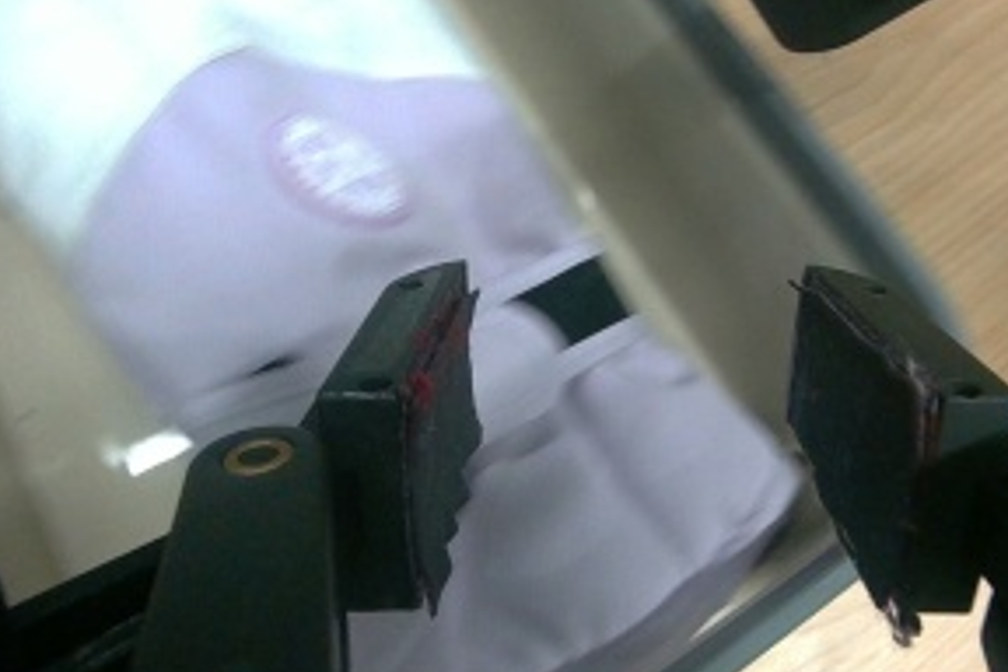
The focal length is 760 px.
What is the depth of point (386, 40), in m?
0.176
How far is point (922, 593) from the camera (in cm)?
8.0
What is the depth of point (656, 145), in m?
0.211
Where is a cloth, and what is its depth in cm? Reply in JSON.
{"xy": [246, 159], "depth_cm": 14.1}
